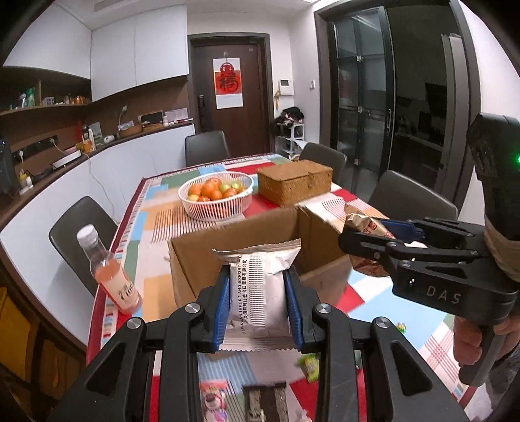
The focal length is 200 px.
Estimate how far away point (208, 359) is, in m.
0.257
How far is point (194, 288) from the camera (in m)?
0.345
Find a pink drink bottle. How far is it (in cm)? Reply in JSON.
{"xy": [110, 273], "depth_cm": 27.5}
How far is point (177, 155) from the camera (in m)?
1.799
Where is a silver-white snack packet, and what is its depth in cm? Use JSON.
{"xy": [258, 289], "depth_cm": 10.2}
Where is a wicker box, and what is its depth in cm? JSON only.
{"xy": [294, 182], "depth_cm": 62.7}
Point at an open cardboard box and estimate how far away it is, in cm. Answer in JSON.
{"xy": [216, 237], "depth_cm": 31.2}
